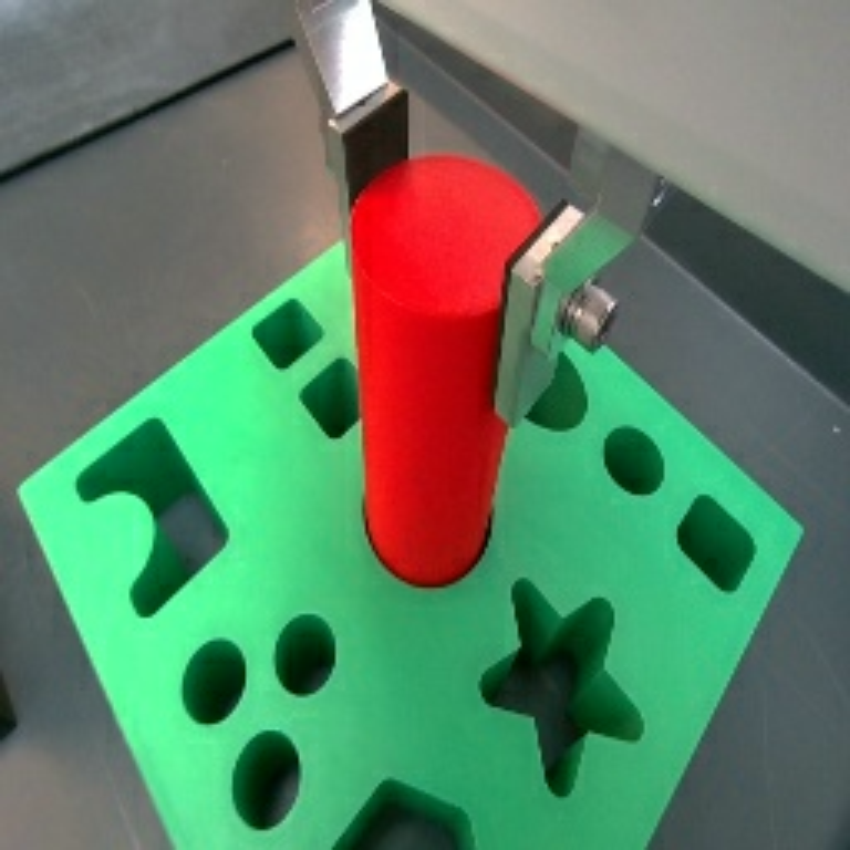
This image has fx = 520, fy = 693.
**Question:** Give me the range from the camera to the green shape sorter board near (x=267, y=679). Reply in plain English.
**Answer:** 17.7cm from the camera.

